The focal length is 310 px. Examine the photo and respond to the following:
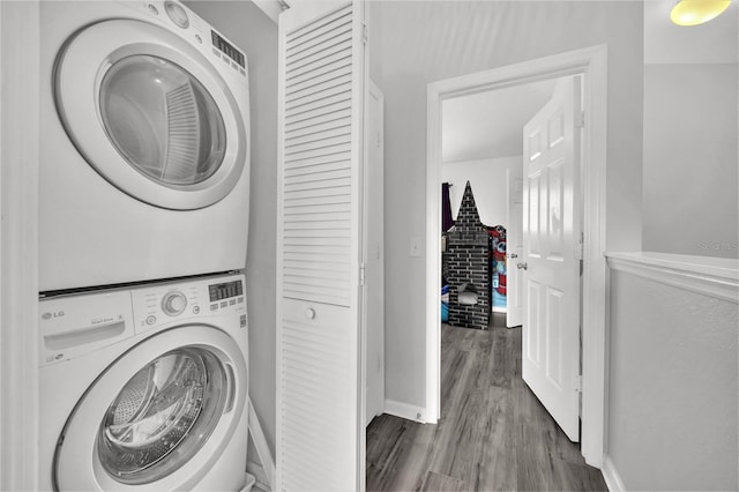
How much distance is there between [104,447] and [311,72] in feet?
4.31

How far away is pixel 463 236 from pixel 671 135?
238 centimetres

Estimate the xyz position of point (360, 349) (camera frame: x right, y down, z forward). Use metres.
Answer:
(-0.03, 0.34, 1.01)

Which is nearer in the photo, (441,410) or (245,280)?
(245,280)

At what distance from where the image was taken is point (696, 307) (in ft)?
2.72

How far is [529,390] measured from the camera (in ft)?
7.40

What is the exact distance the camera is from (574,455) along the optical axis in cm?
157

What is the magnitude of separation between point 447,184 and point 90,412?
4.58 meters

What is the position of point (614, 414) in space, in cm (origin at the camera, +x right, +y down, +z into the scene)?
(111, 76, 139)

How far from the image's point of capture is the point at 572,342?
1.70m

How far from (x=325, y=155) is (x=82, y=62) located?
643 mm

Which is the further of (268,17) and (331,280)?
(268,17)

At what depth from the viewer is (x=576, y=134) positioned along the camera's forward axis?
1633mm

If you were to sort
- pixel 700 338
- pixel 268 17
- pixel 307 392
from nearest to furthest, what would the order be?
1. pixel 700 338
2. pixel 307 392
3. pixel 268 17

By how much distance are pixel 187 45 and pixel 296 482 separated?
1.55 m

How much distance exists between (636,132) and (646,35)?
1.09 meters

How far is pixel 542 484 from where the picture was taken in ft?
4.58

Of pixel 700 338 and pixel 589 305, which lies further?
pixel 589 305

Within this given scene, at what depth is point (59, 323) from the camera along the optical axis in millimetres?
731

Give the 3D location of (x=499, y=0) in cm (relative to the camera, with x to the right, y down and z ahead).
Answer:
(70, -133, 166)

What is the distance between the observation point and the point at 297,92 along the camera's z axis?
112 cm

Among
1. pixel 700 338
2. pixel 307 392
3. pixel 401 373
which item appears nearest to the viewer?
pixel 700 338

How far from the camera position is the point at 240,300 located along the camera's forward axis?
3.90 feet
